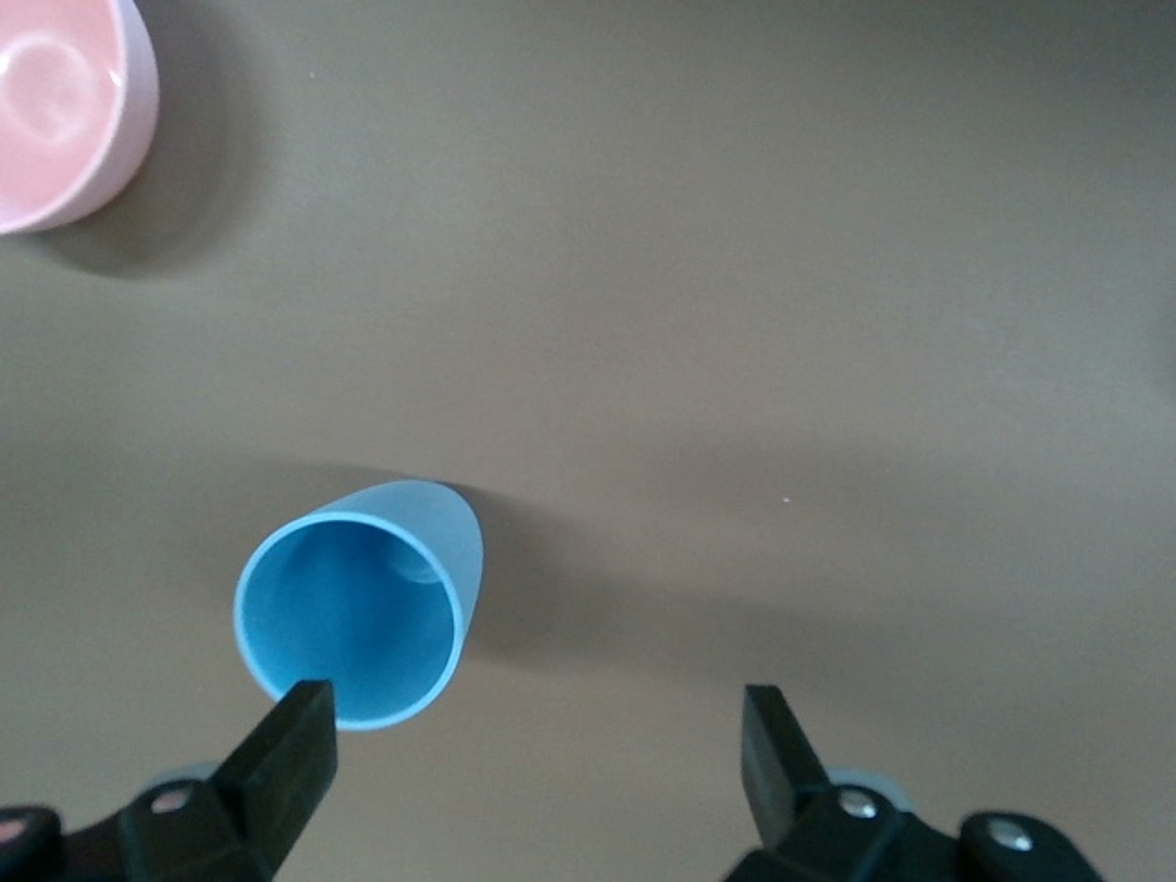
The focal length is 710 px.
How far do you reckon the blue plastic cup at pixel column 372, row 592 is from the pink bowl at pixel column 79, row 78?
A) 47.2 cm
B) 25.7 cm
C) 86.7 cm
B

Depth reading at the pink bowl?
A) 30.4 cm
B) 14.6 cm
A

